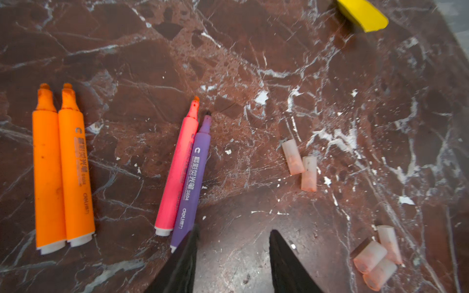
From the camera's view, the pen cap at column 289, row 145 is not on which side of the orange pen at column 75, row 174: right or left?
=> left
To make 'the pen cap at column 289, row 145 is ___ the camera than the orange pen at column 75, row 174' false, which would you put in the blank, closer to or farther from?
=> closer to
In a depth visualization where nearer surfaces are drawn brighter, which would appear darker, the pen cap at column 289, row 145 or the orange pen at column 75, row 174?
=> the pen cap
If a sideways scanning beam hits the pen cap at column 289, row 145 after the orange pen at column 75, row 174, is it travelling toward the left or right?
=> right
